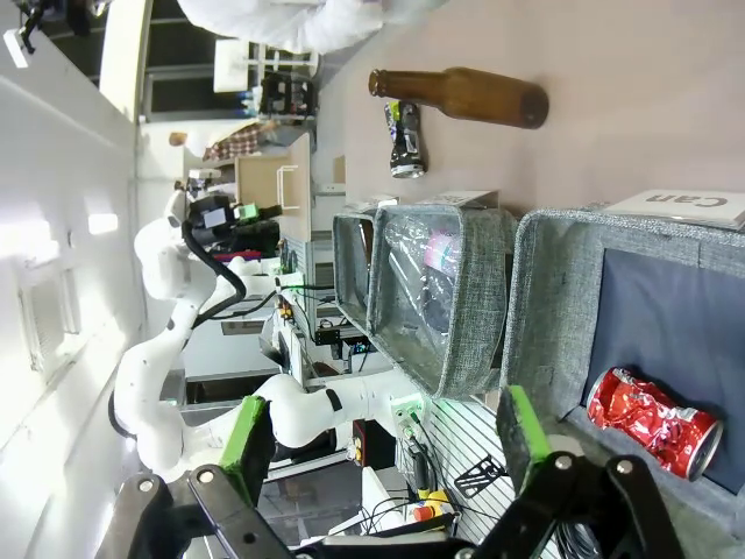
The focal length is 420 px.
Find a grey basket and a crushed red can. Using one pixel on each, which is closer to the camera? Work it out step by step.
Grey basket: at (459, 375), depth ≈ 44.7 cm
Crushed red can: at (679, 436), depth ≈ 23.8 cm
Comparison: 23.8 < 44.7
Closer: crushed red can
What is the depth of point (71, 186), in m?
2.81
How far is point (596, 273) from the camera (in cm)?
35.5
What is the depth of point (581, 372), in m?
0.38
